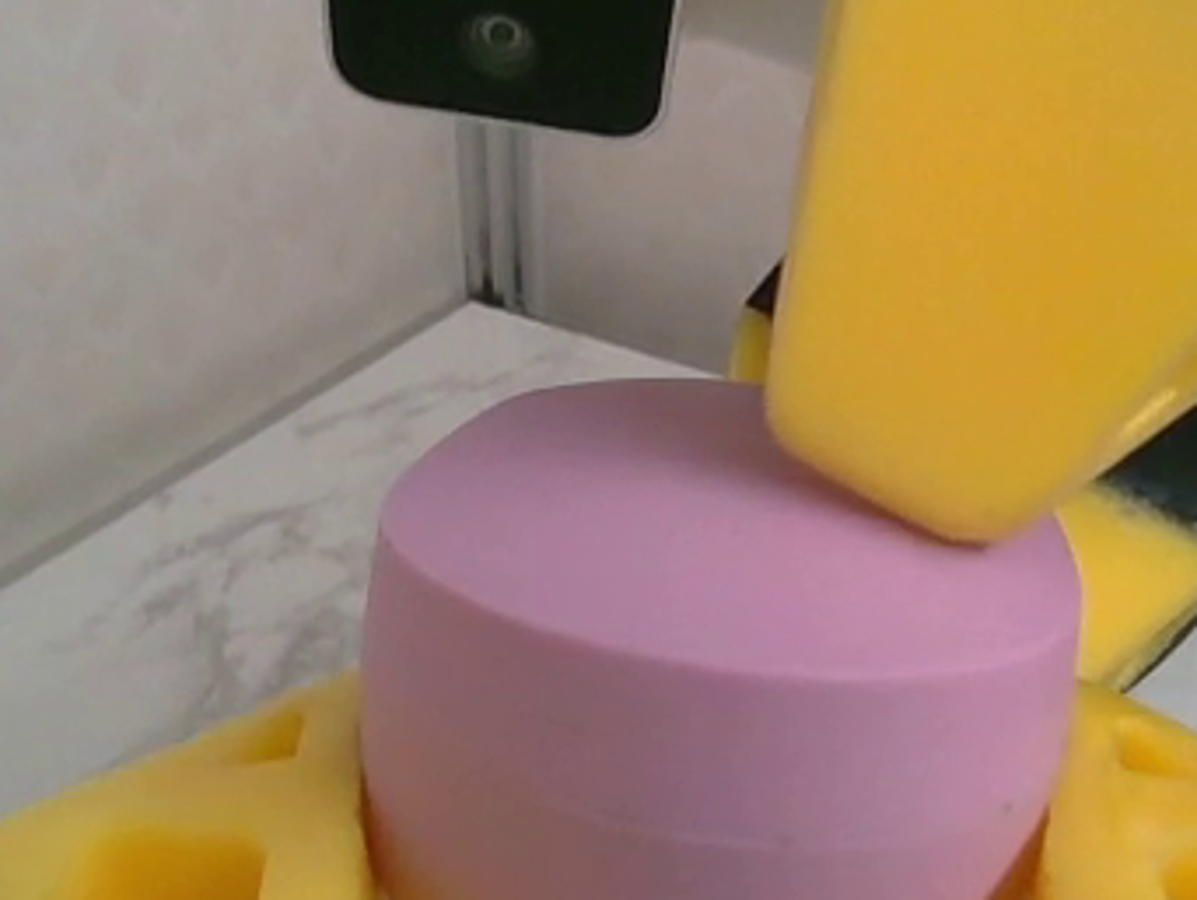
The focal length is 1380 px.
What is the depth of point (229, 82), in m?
0.689
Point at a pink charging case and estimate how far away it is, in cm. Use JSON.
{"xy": [715, 737], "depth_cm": 6.3}
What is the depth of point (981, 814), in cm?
6.8
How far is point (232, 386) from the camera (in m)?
0.752
